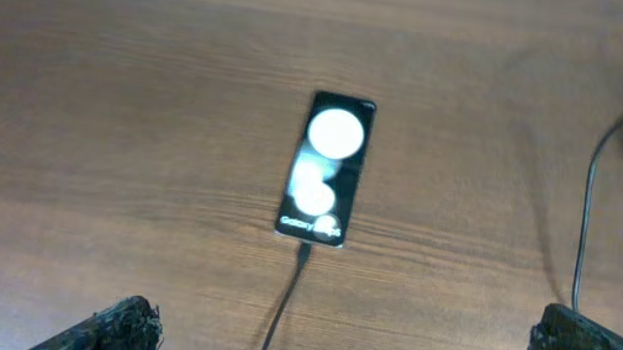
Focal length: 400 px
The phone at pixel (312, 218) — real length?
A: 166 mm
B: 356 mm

A: 166 mm

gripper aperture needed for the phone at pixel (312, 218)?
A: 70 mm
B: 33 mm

A: 70 mm

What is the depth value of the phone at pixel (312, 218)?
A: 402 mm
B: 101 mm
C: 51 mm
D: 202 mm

A: 402 mm

